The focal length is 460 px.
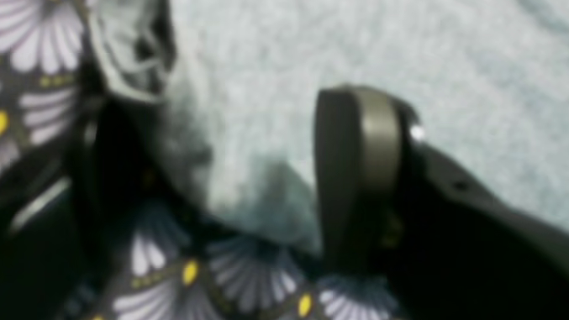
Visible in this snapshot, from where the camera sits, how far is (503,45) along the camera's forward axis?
0.636ft

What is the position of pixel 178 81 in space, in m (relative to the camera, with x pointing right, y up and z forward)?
(-0.027, 0.020, 0.114)

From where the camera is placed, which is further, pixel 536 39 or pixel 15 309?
pixel 536 39

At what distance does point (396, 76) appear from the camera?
0.530 ft

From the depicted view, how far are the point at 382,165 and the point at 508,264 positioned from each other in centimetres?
2.6

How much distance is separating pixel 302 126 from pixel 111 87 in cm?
5.7

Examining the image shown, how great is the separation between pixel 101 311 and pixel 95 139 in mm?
48

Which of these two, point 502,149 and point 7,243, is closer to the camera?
point 7,243

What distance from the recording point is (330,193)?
0.100 meters

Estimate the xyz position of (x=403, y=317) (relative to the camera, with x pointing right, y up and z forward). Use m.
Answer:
(0.039, -0.053, 0.161)

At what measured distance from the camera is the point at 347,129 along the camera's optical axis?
3.65 inches

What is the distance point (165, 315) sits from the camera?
0.117 meters

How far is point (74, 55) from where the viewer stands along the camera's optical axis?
4.27 inches

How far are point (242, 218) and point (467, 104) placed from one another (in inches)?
4.10

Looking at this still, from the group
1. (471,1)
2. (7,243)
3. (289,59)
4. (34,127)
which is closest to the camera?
(7,243)

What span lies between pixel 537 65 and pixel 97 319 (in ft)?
0.642

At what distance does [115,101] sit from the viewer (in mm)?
103

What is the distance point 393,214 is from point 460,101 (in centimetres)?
10.1

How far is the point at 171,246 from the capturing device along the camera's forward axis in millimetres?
119

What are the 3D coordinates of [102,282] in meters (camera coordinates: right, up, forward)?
(-0.045, -0.030, 0.109)

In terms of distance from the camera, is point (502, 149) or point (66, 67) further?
point (502, 149)

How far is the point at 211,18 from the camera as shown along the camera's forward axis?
4.96 inches

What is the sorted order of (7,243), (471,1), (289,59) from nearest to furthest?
(7,243)
(289,59)
(471,1)
